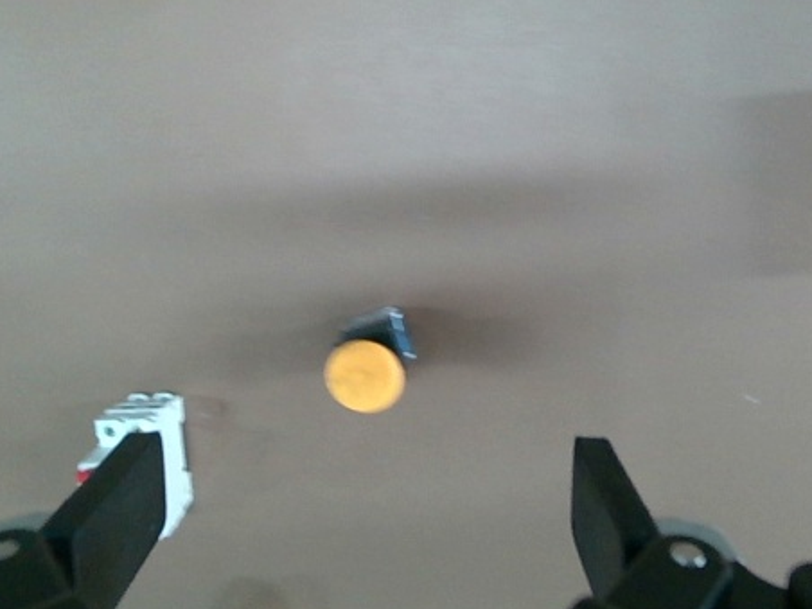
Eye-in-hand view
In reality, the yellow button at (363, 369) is 4.1 centimeters wide.
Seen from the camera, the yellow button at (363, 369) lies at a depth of 36.3 centimeters.
